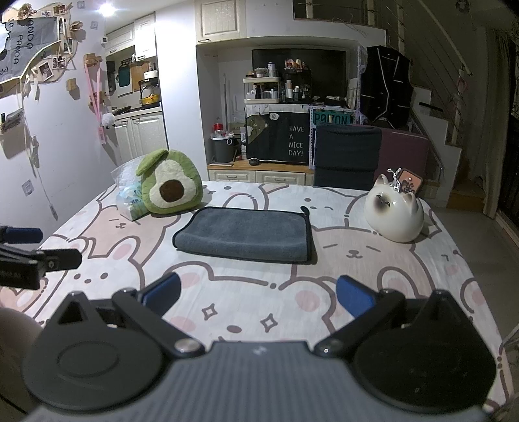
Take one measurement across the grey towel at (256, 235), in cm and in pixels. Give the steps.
True size ≈ 30.1 cm
Opposite edges: (174, 235), (311, 235)
Size in the image = 311 - 174 = 137 px
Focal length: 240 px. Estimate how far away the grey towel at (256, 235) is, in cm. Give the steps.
Distance from the camera = focal length * true size / size in the image = 240 * 30.1 / 137 = 52.7 cm
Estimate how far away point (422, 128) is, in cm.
170.2
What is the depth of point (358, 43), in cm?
147.4
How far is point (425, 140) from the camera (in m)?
1.582
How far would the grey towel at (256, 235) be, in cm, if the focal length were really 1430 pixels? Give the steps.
Distance from the camera = focal length * true size / size in the image = 1430 * 30.1 / 137 = 314.2 cm
